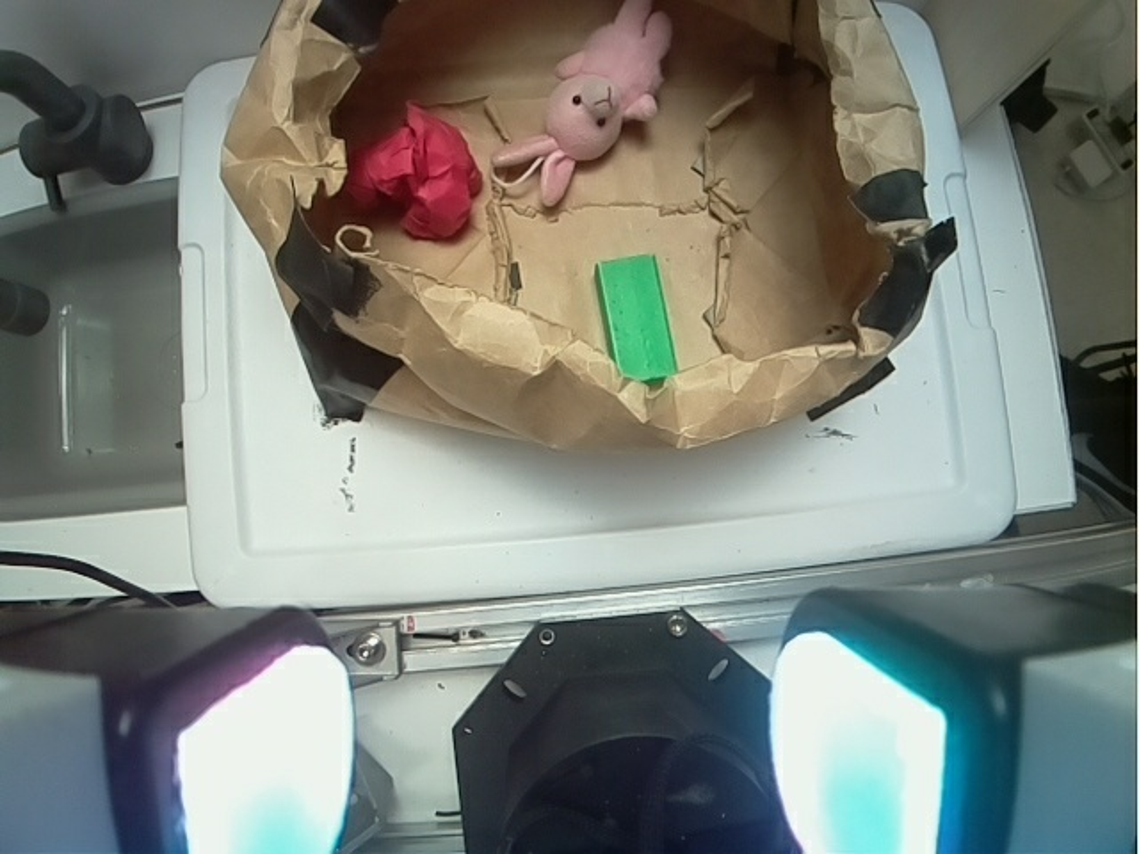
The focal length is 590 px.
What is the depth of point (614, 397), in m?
0.173
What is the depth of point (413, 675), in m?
0.273
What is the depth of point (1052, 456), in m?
0.282
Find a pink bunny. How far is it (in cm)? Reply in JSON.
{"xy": [611, 80], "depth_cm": 26.8}
